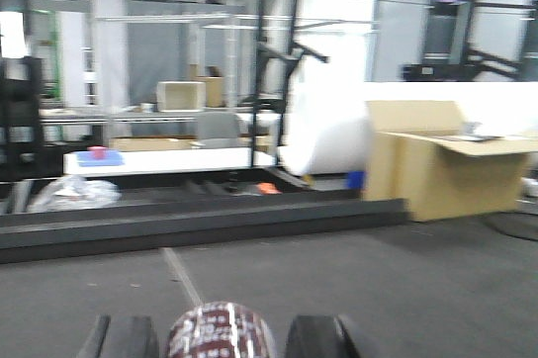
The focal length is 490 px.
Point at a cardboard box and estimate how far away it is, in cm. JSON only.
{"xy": [446, 179], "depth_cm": 128.6}
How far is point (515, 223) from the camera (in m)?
1.347
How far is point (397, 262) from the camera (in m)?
1.093
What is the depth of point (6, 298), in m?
0.918
